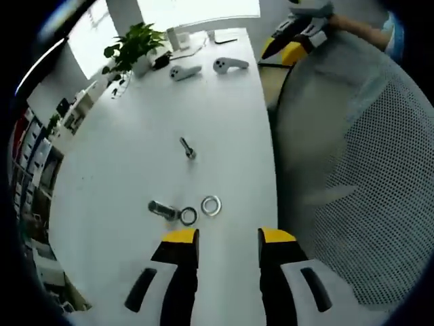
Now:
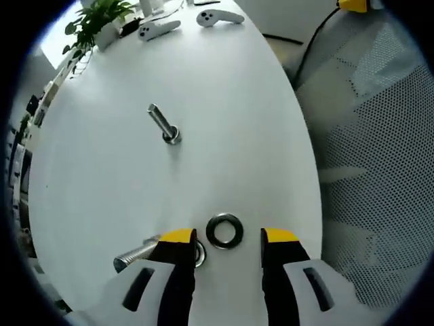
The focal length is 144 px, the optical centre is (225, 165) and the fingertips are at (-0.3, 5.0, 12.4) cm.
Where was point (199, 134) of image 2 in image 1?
[211, 155]
